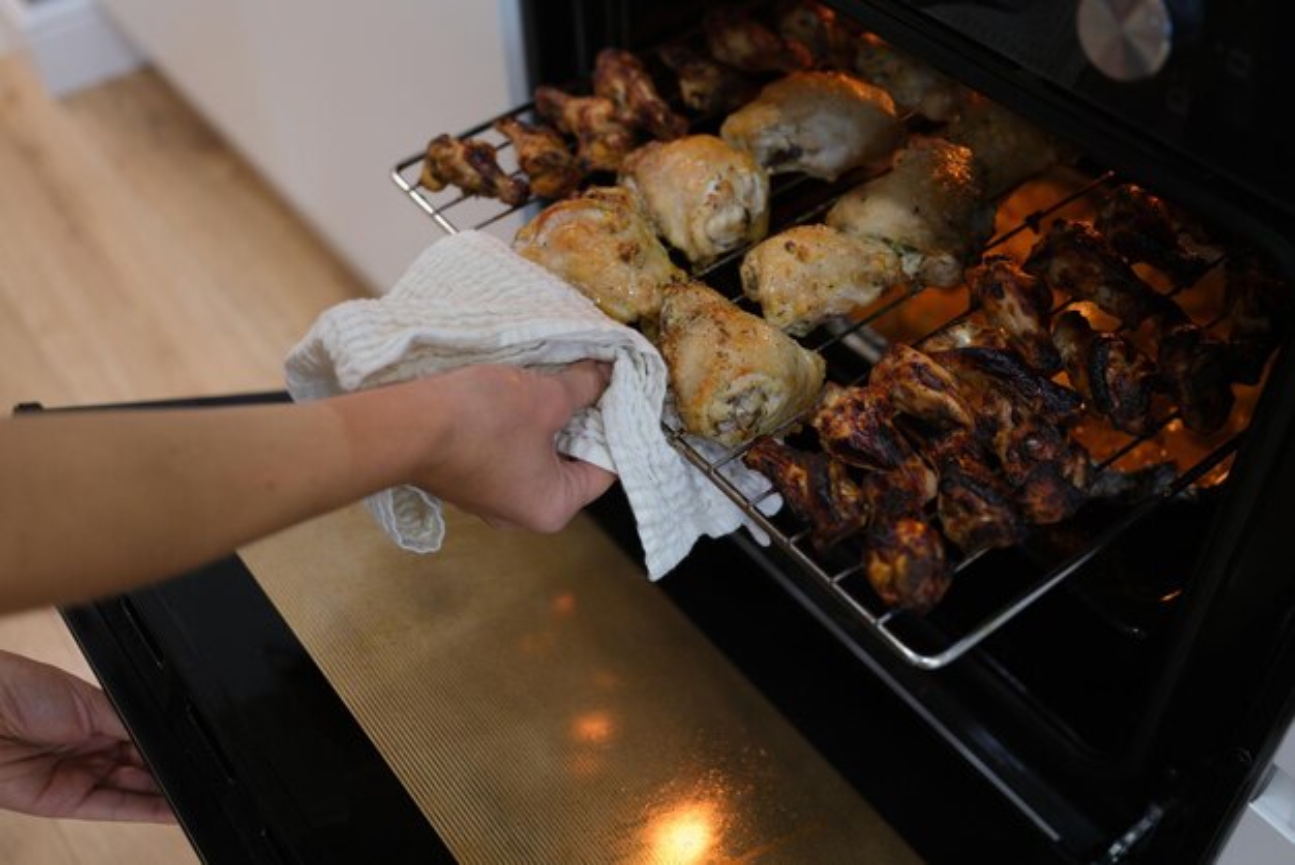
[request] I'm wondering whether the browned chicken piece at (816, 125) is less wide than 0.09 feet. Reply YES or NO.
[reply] NO
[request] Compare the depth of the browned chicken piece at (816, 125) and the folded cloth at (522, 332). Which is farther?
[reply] I'd go with the browned chicken piece.
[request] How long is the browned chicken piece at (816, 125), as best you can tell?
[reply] Somewhere around 0.4 feet.
